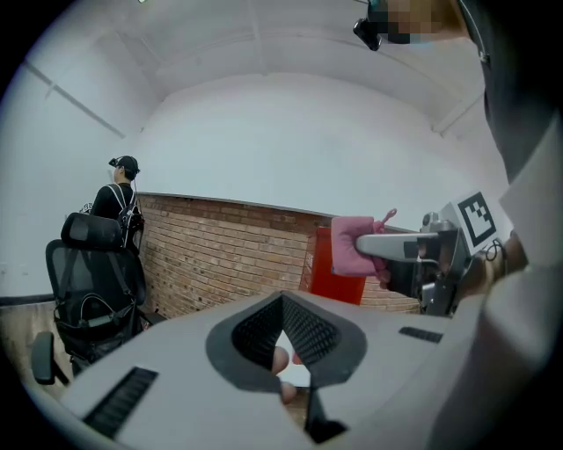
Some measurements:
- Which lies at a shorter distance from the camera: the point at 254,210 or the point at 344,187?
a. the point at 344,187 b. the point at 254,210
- a
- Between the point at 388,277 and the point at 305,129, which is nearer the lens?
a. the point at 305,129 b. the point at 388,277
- b
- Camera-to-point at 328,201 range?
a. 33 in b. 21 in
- a
